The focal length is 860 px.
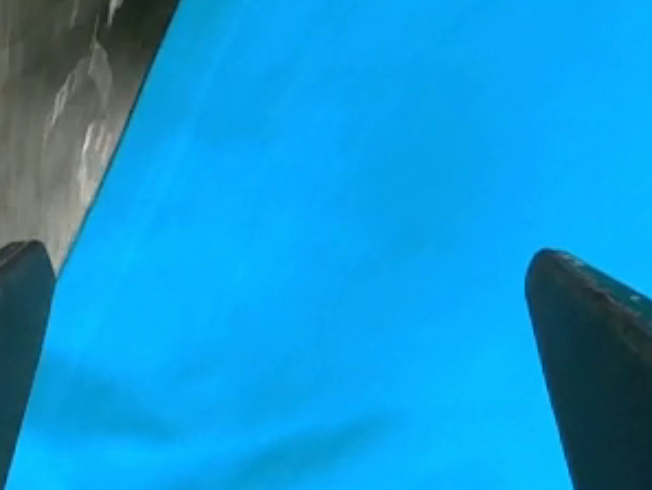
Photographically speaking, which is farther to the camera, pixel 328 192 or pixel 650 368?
pixel 328 192

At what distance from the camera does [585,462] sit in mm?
131

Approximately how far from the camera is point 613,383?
11.7 cm

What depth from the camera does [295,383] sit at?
1.082 feet

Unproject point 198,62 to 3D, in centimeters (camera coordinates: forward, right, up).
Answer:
(28.0, -4.2, 6.1)

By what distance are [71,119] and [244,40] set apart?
63mm

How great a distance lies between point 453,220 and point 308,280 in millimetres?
60

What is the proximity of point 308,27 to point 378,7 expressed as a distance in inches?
1.03

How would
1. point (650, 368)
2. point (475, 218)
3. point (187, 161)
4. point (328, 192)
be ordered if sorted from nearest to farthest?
point (650, 368), point (187, 161), point (328, 192), point (475, 218)

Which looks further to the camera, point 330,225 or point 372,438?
point 372,438

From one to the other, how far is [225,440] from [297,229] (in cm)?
8.5

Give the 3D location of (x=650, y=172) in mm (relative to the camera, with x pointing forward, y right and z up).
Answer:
(350, 132, 30)

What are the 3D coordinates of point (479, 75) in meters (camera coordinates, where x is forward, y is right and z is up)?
(0.313, 0.056, 0.062)

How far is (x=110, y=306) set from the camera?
29.6 centimetres

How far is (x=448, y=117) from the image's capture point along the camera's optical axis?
1.031 feet

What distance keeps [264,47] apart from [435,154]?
0.077m

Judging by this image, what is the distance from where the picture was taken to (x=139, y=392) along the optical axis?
31.1 centimetres

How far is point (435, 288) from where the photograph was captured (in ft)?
1.103

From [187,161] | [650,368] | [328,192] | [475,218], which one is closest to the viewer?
[650,368]

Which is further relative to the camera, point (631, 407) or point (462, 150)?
point (462, 150)

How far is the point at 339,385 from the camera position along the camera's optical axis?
33.6 centimetres

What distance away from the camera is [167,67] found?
0.910 ft

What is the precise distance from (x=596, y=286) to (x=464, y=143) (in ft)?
0.653
